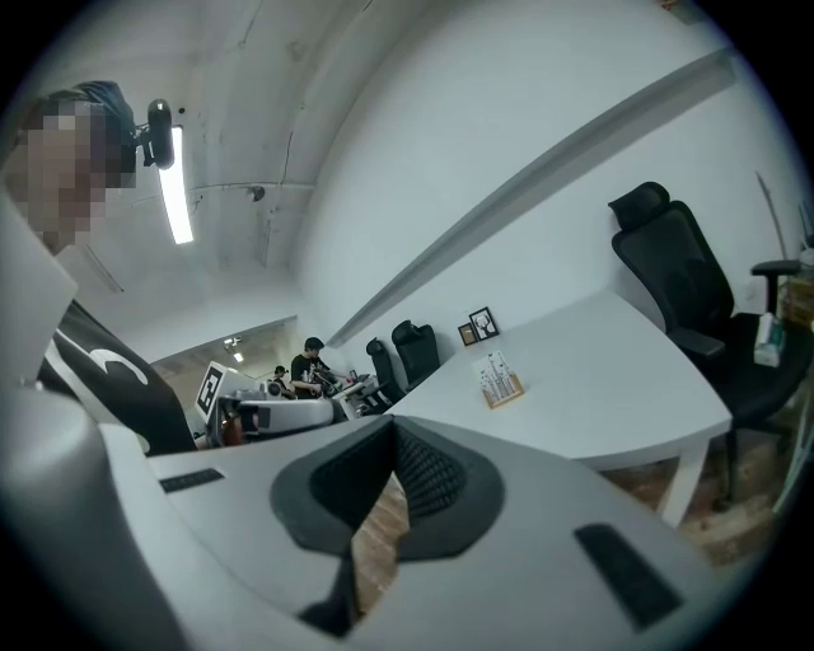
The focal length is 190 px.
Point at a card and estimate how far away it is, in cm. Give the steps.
Position in the image: (495, 373)
Edge pixels: (481, 386), (510, 371)
Apparent size = √((510 - 481)² + (386 - 371)²) = 33 px
Physical size ≈ 8.2 cm
Depth = focal length × physical size / apparent size = 190 × 8.2 / 33 = 47.2 cm
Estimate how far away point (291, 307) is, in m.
2.748
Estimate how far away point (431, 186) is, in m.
1.023
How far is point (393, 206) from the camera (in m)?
1.253
